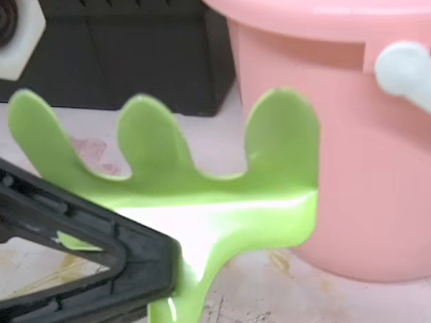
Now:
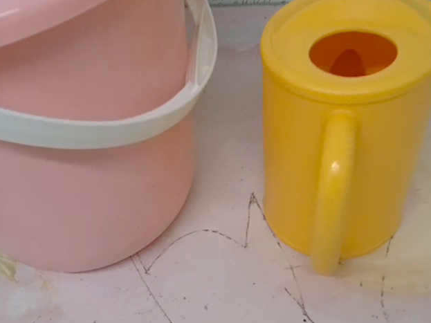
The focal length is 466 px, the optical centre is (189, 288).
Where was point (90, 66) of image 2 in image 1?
out of view
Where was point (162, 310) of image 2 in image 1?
out of view
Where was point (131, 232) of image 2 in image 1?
out of view
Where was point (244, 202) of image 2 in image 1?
out of view
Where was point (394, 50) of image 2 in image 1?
out of view
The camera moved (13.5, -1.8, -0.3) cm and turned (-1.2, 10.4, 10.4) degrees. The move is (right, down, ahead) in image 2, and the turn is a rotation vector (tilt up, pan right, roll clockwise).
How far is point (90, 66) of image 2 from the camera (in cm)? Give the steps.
Same point in image 1: out of view, so can't triangulate
Depth by eye ~ 20.6 cm
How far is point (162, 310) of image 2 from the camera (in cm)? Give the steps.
Same point in image 1: out of view, so can't triangulate
Depth by eye ~ 30.7 cm
